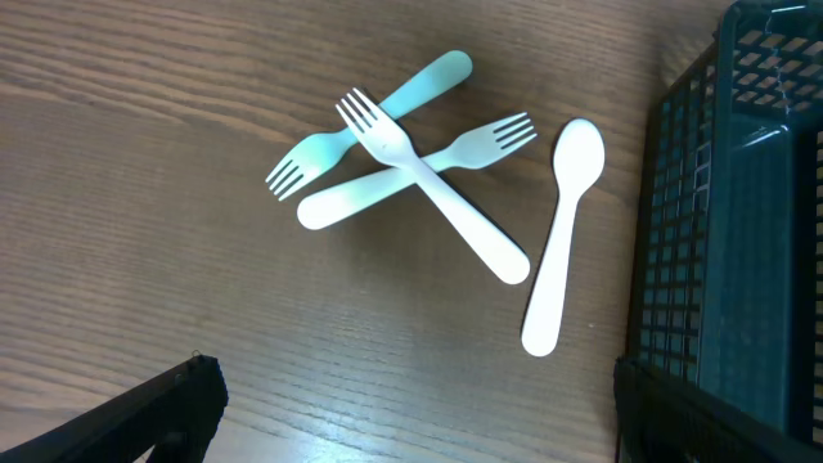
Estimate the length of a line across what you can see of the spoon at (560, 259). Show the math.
True span ≈ 15.8 cm
Edge pixels: (543, 356), (586, 122)
Span in the image = √((586 − 543)² + (356 − 122)²) = 238 px
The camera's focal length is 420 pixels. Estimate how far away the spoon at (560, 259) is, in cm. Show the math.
Depth = focal length × true span / span in the image = 420 × 15.8 / 238 = 27.9 cm
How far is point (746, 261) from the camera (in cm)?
27.1
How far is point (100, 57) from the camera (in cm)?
28.1
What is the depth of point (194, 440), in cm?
8.7
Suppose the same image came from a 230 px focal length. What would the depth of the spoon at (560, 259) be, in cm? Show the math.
Depth = focal length × true span / span in the image = 230 × 15.8 / 238 = 15.3 cm
